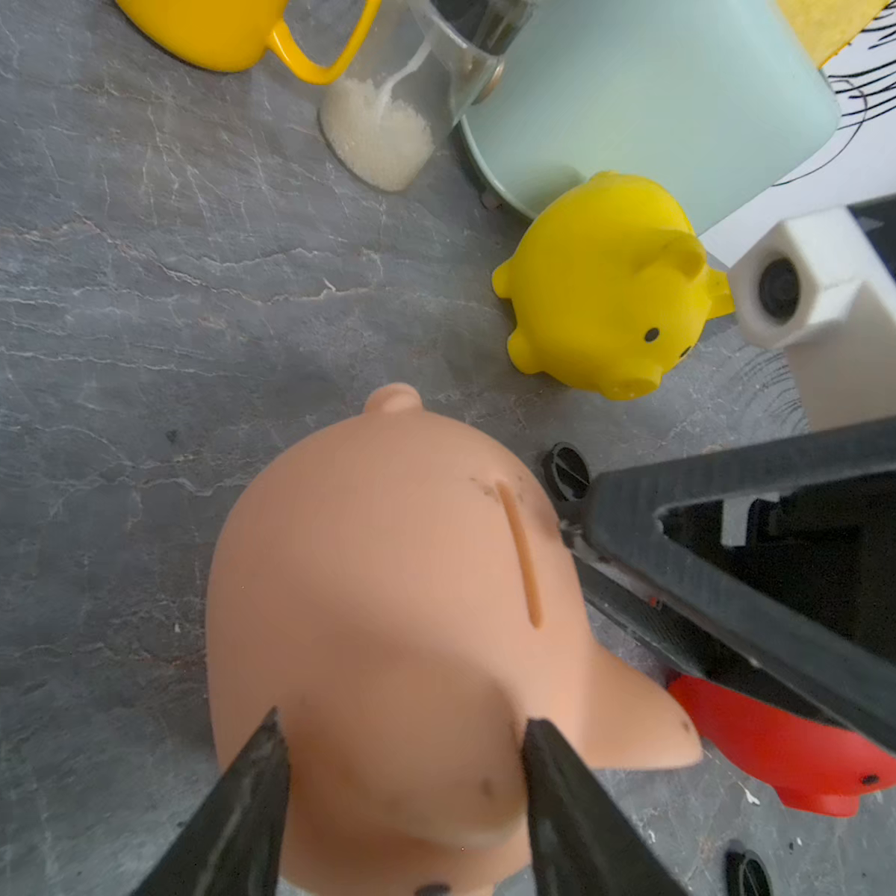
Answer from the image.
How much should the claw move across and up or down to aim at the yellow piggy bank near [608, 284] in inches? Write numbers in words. right: four inches, up: two inches
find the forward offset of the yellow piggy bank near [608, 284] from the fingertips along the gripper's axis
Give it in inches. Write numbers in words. eight inches
